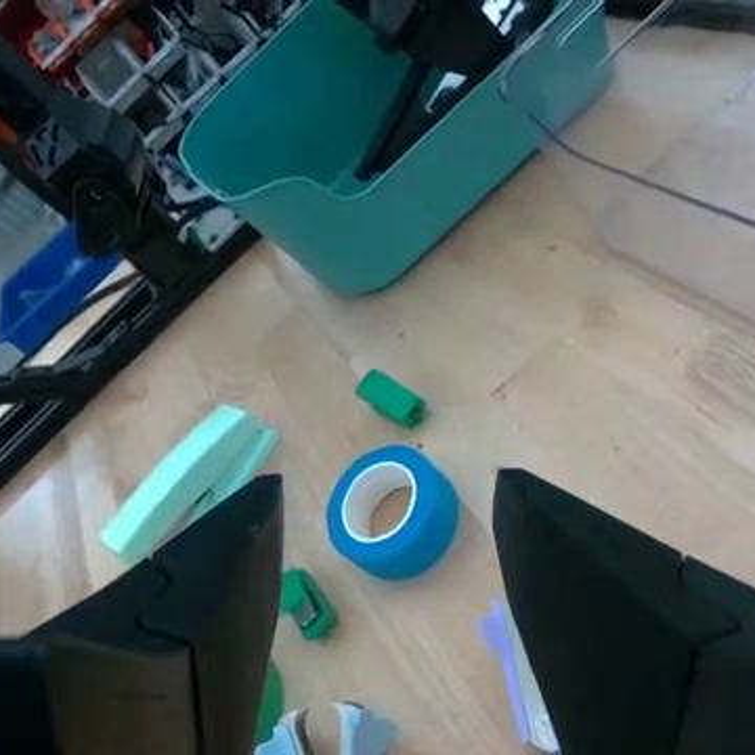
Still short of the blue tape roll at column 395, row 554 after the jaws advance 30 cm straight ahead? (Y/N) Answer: N
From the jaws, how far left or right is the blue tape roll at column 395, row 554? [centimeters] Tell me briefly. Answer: Maybe 2.2 cm to the right.
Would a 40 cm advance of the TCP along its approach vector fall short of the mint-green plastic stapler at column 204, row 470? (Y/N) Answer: N
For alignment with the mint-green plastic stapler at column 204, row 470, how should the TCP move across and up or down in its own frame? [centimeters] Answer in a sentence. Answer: It's 8.3 cm to the left and 13.8 cm down in the gripper's frame.
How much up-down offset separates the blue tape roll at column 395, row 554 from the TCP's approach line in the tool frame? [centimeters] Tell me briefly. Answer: Offset is 12.9 cm down.
